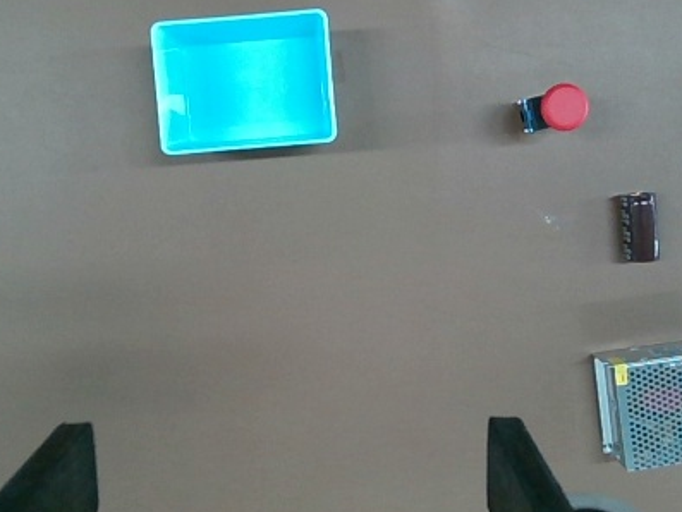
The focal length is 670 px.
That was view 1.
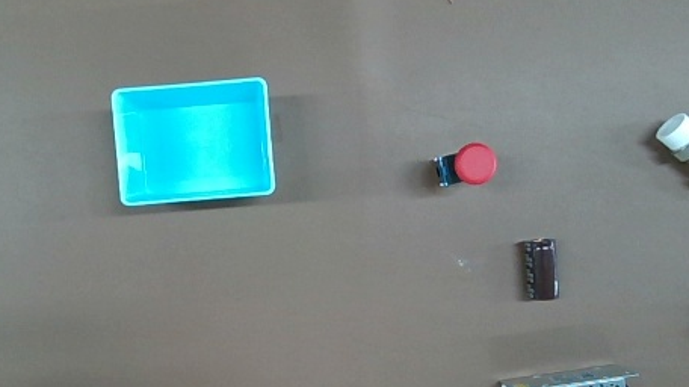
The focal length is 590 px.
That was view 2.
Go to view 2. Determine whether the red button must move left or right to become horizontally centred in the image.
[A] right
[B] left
B

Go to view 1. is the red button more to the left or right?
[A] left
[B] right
B

